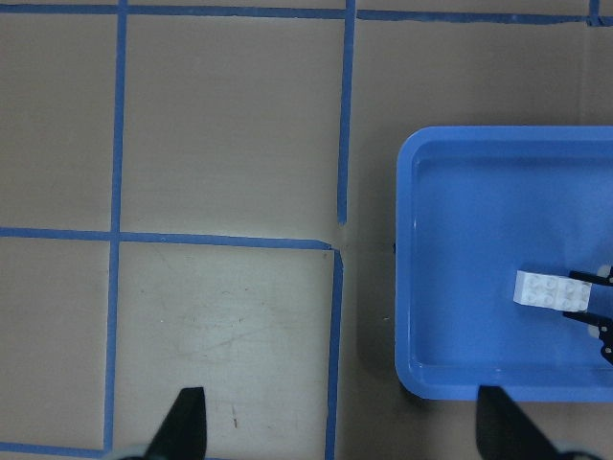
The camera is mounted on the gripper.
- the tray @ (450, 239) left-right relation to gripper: right
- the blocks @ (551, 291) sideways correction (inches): right 9
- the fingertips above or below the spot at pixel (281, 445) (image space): above
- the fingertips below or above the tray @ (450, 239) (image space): below
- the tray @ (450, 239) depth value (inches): 18
